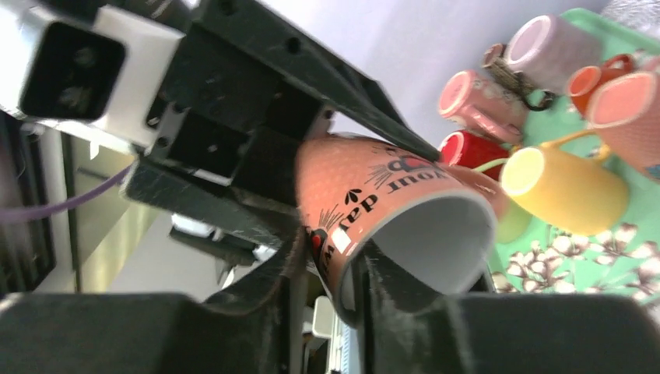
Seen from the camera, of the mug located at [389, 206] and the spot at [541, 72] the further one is the spot at [541, 72].
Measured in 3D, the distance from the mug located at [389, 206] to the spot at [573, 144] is 17.6 in.
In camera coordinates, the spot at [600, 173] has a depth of 13.8 in.
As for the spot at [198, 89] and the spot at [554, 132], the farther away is the spot at [554, 132].
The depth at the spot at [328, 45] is 23.6 in.
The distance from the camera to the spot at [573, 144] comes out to 17.2 in.
